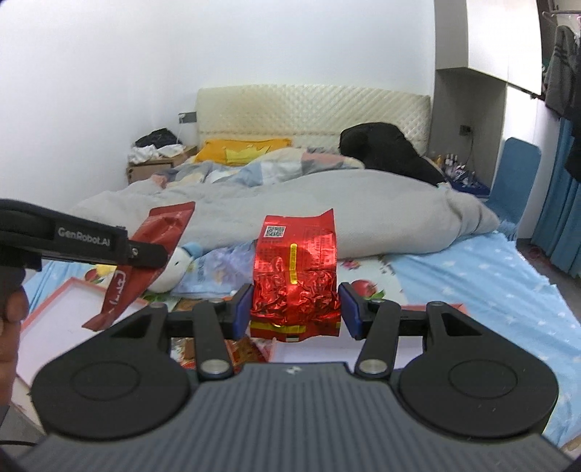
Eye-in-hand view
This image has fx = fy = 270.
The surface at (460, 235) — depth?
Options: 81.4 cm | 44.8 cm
81.4 cm
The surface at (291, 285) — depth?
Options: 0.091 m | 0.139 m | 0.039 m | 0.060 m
0.139 m
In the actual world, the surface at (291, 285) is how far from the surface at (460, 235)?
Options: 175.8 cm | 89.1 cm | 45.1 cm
89.1 cm
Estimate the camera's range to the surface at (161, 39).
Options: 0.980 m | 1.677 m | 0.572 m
1.677 m
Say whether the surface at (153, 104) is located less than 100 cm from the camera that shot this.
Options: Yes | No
No
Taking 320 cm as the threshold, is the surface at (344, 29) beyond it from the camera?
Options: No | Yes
No
